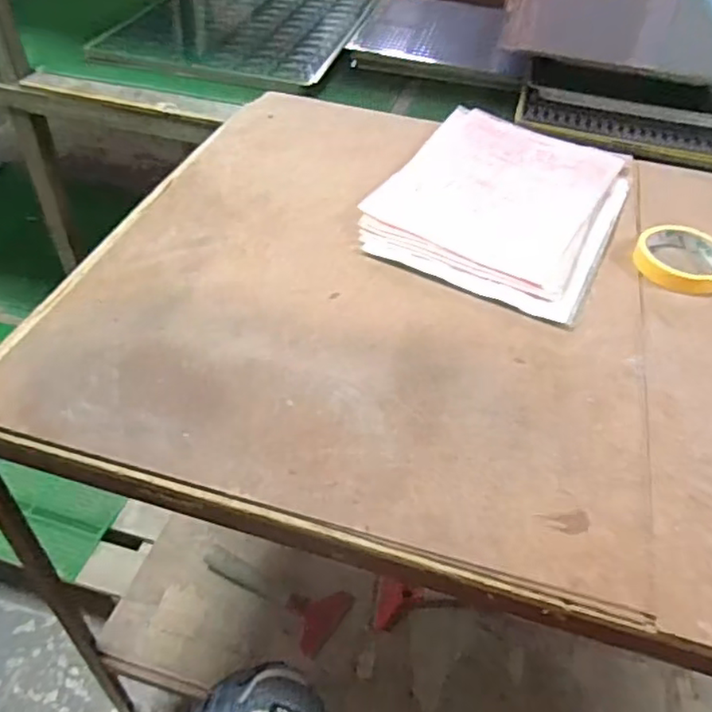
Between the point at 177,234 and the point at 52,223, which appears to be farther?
the point at 52,223

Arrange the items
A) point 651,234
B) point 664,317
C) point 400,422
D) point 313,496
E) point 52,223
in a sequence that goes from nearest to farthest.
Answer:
point 313,496, point 400,422, point 664,317, point 651,234, point 52,223

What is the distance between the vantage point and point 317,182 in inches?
28.87

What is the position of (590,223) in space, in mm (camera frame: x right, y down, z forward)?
(259, -147, 689)

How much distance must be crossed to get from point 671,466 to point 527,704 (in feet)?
1.692

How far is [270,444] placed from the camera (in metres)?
0.486

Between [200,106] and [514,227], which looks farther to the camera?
[200,106]

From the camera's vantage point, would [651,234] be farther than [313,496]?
Yes

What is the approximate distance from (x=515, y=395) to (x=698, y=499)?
0.154 m

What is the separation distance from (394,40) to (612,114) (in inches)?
16.99

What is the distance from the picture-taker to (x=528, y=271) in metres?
0.632

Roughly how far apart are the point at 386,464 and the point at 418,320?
0.544ft

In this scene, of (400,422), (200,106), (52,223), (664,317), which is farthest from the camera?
(52,223)

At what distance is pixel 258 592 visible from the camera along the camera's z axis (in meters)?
0.928

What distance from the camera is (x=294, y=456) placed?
1.577 feet

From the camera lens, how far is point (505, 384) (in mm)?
541

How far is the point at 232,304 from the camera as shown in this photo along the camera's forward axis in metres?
0.595

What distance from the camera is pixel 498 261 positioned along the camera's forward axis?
645 millimetres

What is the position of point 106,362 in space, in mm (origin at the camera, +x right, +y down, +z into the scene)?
(-210, 5, 535)

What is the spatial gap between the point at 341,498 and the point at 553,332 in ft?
0.864

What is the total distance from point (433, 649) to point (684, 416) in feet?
1.778

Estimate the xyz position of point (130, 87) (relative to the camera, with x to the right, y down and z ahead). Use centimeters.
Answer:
(-36.5, -43.3, 101.4)

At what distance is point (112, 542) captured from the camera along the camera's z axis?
110.9 cm
